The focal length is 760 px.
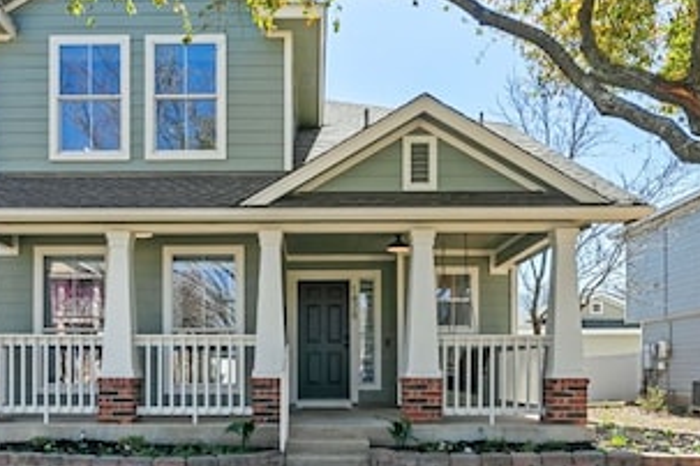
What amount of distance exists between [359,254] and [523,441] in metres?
3.80

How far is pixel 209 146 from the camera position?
10.6 m

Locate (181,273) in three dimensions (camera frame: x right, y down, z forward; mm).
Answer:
(-2420, 585, 10704)

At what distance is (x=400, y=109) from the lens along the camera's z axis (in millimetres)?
9204

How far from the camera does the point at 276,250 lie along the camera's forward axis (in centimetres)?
895

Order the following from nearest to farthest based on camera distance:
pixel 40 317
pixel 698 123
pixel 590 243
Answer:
1. pixel 698 123
2. pixel 40 317
3. pixel 590 243

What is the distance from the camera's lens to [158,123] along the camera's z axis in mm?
10548

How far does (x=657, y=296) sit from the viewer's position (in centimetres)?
2231

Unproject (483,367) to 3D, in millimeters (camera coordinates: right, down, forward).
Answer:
(1785, 1829, 10286)

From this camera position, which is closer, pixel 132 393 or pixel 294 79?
pixel 132 393

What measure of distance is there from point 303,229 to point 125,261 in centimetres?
217

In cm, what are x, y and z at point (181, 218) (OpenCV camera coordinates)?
(-198, -17, 880)

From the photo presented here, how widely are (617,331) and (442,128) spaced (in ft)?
60.5

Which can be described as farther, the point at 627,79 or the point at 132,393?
the point at 132,393

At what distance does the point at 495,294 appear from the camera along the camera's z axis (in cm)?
1200

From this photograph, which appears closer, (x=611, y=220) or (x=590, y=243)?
(x=611, y=220)

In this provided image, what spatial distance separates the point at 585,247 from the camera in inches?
877

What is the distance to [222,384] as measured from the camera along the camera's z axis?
9.77 m

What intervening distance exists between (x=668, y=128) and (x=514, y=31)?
153 centimetres

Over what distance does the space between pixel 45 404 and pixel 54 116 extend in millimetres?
4006

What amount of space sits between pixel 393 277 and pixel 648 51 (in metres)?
4.59

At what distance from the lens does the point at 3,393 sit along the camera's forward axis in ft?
30.2

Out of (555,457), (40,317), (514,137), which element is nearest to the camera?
(555,457)
